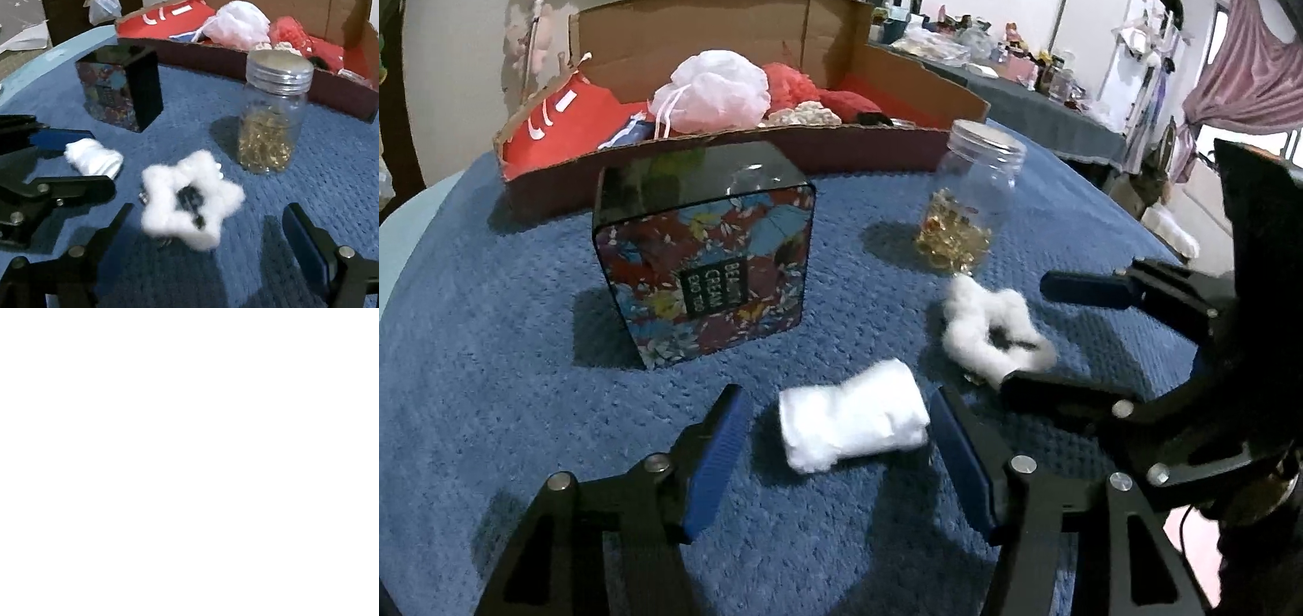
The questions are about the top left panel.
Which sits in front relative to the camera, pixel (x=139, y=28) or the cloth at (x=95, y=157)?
The cloth at (x=95, y=157)
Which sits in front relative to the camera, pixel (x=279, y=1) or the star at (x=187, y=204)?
The star at (x=187, y=204)
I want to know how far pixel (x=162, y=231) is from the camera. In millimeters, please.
~118 millimeters
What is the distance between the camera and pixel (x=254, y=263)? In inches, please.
~4.3 inches
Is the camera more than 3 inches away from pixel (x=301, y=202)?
Yes
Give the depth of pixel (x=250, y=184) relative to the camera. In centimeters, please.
~14.9 centimeters
